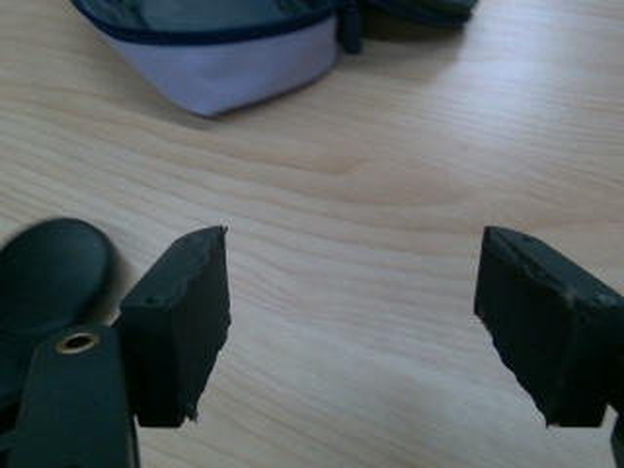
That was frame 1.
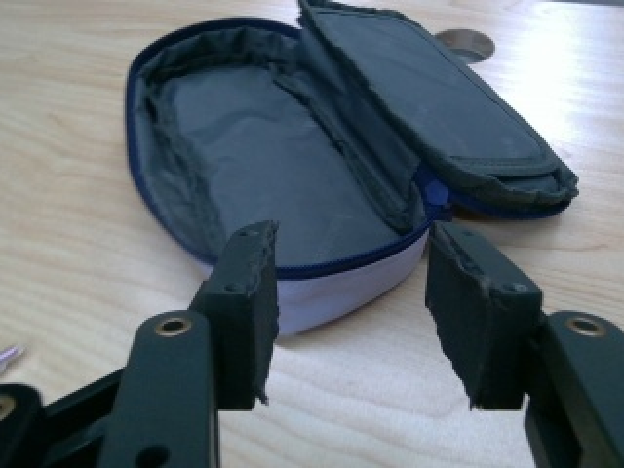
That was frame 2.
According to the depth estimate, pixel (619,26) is 31.8 cm from the camera.
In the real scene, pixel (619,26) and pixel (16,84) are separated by 47.9 cm, point to point.
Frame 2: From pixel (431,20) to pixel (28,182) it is 32.6 cm.
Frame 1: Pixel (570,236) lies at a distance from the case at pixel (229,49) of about 16.9 cm.
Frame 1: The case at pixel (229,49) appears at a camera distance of 19.3 cm.
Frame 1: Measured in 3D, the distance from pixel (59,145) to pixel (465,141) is 20.2 cm.
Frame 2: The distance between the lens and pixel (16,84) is 34.8 cm.
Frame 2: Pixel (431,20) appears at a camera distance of 34.9 cm.
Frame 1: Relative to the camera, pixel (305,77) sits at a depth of 22.4 cm.
